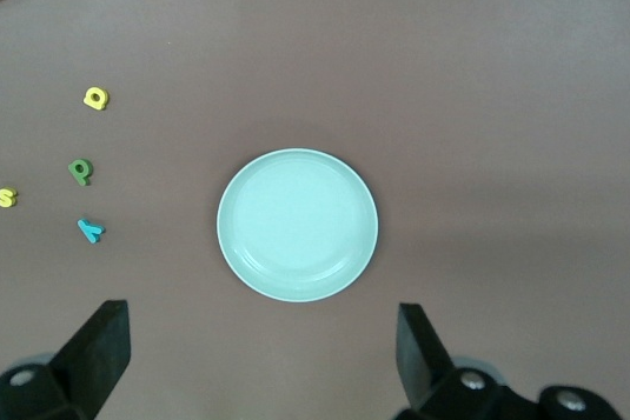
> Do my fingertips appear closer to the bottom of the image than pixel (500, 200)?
Yes.
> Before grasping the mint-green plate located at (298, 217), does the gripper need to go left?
No.
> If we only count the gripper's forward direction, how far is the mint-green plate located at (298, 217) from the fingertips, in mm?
412 mm.
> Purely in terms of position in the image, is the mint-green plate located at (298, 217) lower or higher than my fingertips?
Higher.
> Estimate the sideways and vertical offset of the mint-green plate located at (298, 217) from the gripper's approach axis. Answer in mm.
16 mm to the right, 77 mm down.
